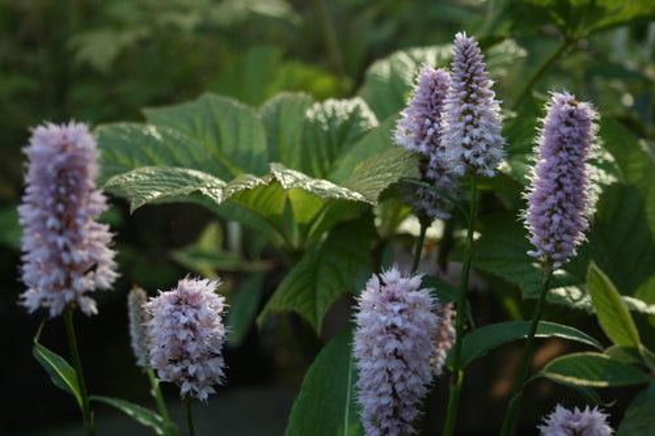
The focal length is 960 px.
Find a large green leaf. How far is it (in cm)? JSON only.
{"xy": [514, 333], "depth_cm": 36.8}
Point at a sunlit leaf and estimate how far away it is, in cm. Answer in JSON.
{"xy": [592, 371], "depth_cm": 34.8}
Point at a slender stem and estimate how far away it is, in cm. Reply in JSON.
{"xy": [460, 317], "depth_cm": 34.7}
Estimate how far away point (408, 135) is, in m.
0.39
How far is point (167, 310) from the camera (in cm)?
34.2
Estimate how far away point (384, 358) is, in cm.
33.6
